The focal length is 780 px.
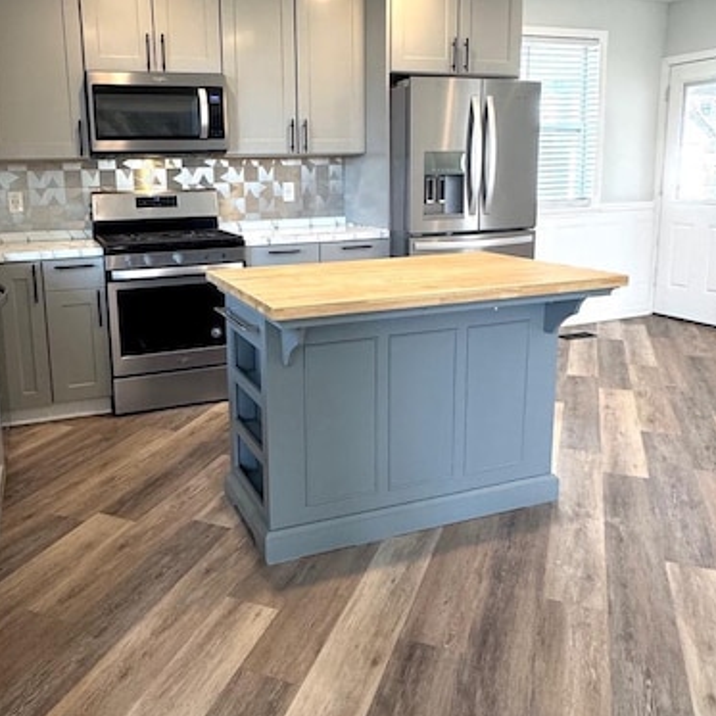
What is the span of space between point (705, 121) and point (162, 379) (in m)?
4.61

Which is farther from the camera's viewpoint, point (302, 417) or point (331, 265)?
point (331, 265)

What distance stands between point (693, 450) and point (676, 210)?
11.0ft

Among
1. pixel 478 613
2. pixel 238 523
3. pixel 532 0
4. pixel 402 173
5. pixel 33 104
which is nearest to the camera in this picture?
pixel 478 613

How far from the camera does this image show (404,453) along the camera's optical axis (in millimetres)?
2730

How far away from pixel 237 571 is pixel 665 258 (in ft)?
17.2

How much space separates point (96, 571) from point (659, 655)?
5.50 ft

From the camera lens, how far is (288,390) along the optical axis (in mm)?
2463

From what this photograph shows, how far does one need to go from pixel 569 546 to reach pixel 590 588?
0.28 metres

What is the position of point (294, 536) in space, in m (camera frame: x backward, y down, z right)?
(-2.57, 0.60, -0.22)

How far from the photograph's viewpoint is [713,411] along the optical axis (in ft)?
14.0

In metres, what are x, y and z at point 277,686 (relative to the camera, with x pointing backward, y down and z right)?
(-1.93, 0.83, -0.21)

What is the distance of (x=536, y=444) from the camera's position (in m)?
3.02

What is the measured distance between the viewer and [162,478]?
321 centimetres

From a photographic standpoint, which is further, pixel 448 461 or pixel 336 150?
pixel 336 150

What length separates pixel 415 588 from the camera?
243cm

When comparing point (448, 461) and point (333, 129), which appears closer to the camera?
point (448, 461)

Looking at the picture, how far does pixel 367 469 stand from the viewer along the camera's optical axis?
2.67 meters

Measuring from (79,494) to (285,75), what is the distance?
9.02 ft

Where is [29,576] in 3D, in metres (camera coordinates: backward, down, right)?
(-2.38, 0.71, -1.06)

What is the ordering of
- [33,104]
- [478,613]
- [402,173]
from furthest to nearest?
[402,173]
[33,104]
[478,613]

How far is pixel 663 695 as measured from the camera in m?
1.98

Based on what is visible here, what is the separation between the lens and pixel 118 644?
2061mm
